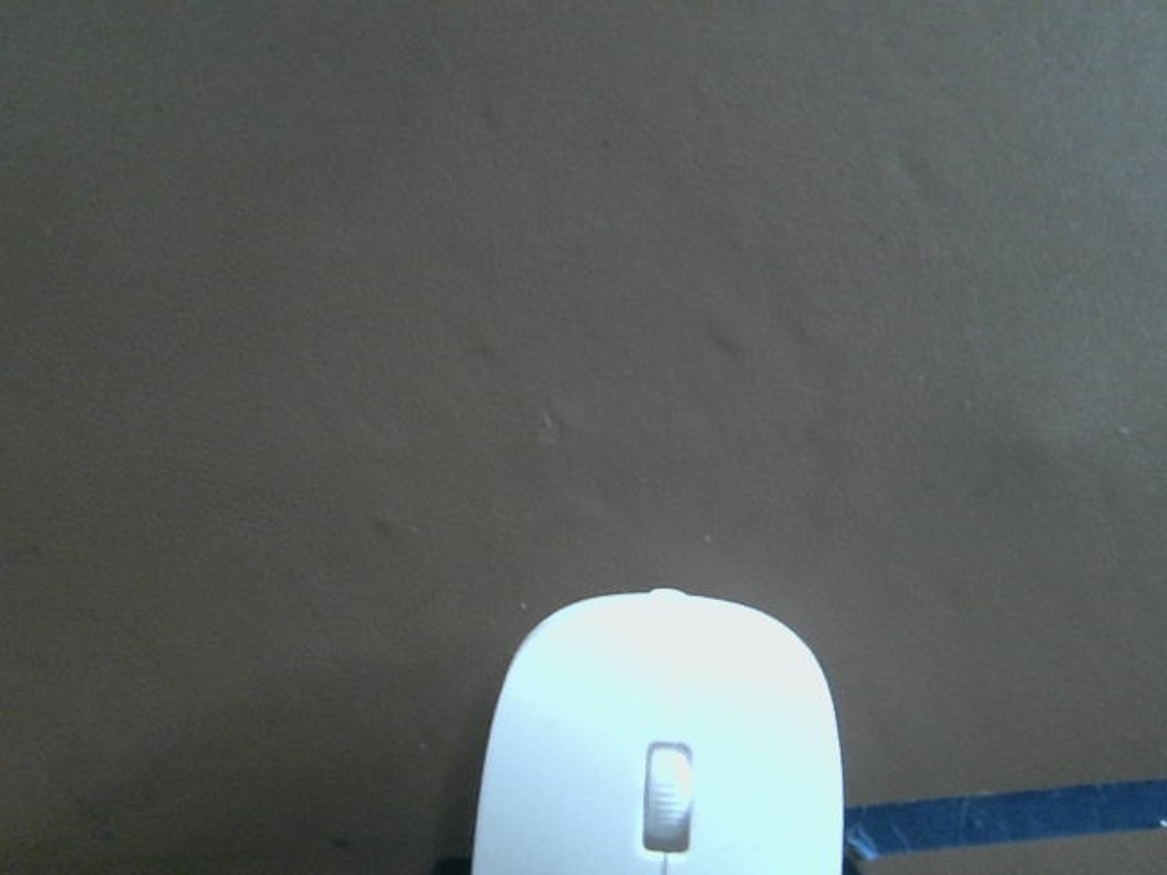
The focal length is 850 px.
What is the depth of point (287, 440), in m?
0.15
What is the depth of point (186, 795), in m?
0.15
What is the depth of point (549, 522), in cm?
15.1
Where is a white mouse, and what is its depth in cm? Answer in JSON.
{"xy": [666, 737], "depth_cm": 12.0}
